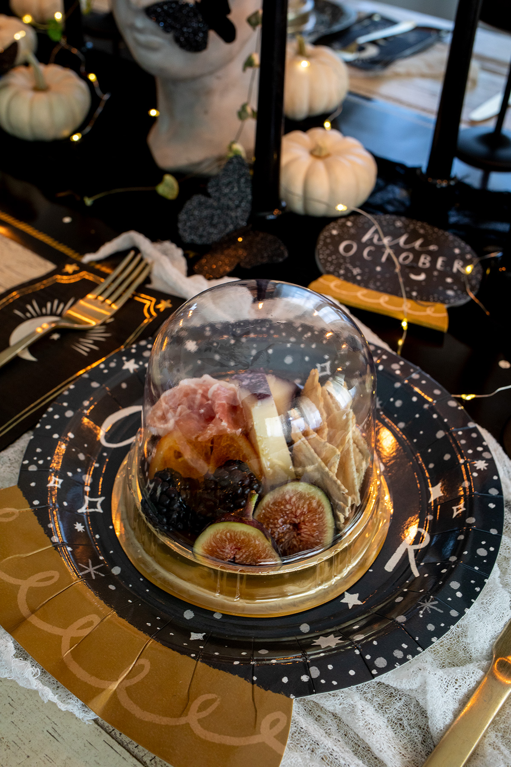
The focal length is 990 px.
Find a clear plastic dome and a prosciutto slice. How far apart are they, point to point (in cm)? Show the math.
Clear plastic dome: pixel (257, 425), depth ≈ 45.6 cm
Prosciutto slice: pixel (198, 410), depth ≈ 47.3 cm
Offset in the image plane ≈ 2.9 cm
Depth offset = 47.3 − 45.6 = 1.7 cm
Straight-line distance = √(offset in the image plane² + depth offset²) = √(2.9² + 1.7²) = 3.4 cm
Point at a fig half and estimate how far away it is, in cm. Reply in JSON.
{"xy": [237, 539], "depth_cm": 44.8}
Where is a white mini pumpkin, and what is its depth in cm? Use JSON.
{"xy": [325, 172], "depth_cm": 72.3}
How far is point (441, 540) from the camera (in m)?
0.470
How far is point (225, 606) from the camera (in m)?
0.440
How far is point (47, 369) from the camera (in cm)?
57.5
